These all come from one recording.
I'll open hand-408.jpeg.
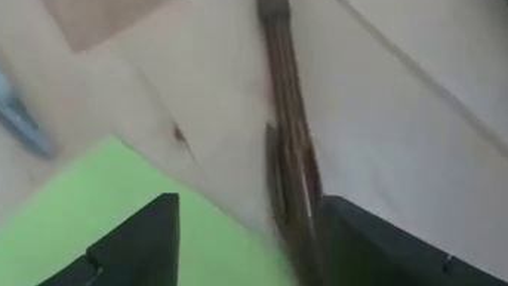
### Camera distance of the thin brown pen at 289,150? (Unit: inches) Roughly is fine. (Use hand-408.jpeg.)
6 inches.

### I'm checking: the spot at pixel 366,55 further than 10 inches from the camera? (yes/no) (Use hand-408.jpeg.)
No.

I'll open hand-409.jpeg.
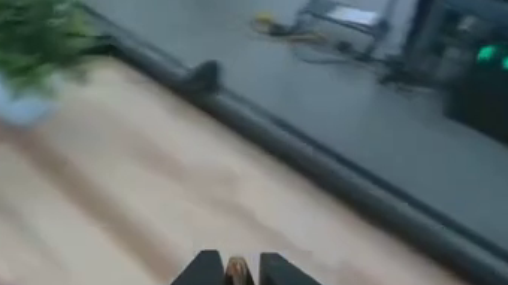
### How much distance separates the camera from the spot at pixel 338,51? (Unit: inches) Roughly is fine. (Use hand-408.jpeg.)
7 inches.

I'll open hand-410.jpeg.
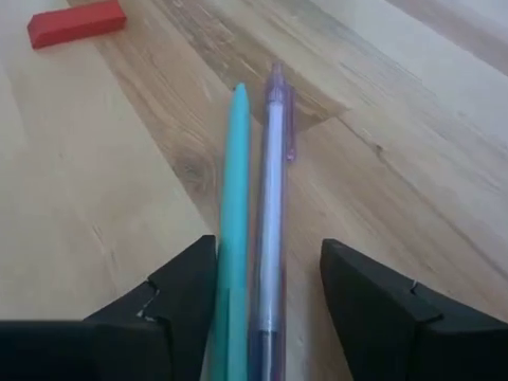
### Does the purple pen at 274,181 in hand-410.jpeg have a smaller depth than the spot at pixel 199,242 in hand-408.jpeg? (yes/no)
Yes.

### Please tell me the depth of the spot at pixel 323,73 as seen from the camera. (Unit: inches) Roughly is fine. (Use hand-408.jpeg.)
6 inches.

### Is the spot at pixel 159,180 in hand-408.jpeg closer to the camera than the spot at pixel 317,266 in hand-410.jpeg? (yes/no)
No.

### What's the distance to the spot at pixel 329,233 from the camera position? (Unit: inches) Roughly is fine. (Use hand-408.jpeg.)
4 inches.

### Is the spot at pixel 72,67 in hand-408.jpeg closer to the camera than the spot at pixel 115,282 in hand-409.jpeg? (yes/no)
Yes.

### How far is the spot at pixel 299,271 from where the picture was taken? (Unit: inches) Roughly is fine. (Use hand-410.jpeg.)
4 inches.

